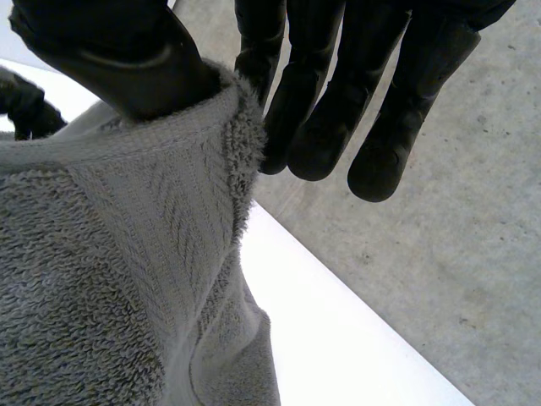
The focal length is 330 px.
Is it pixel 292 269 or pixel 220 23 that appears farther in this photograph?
pixel 220 23

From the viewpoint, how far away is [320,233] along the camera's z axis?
2.387 feet

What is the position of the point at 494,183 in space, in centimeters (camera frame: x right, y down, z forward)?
(38.9, -2.8, 56.7)

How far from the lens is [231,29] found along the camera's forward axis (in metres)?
0.81

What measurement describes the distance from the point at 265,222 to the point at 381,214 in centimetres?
24.5

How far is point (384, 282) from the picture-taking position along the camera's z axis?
0.67 meters

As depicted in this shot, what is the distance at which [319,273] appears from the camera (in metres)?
0.68

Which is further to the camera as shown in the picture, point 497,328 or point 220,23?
point 220,23

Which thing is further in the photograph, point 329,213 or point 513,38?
point 329,213

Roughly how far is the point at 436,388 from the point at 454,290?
0.563ft

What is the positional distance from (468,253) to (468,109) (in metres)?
0.26

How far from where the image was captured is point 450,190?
1.969 feet

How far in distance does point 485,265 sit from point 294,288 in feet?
1.11

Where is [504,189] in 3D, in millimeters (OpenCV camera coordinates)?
(402, -18, 560)

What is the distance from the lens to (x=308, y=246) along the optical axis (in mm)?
741

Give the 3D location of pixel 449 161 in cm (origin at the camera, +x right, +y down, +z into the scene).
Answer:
(32.8, -7.1, 59.8)

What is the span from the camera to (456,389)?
0.60m

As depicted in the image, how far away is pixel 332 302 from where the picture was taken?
0.62 metres

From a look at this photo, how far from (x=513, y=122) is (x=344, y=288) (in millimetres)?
423

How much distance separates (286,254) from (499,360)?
41.8 centimetres

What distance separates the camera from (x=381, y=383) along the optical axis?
1.623 ft
